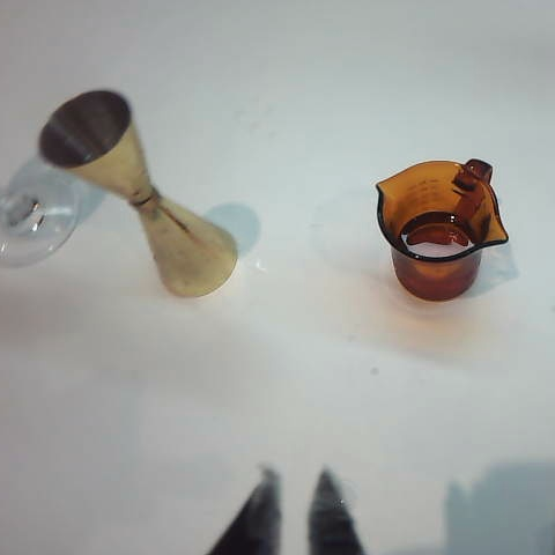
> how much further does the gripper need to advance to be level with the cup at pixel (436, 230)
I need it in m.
0.217
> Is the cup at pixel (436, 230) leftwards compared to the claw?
No
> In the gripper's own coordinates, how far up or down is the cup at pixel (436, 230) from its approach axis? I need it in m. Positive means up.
-0.057
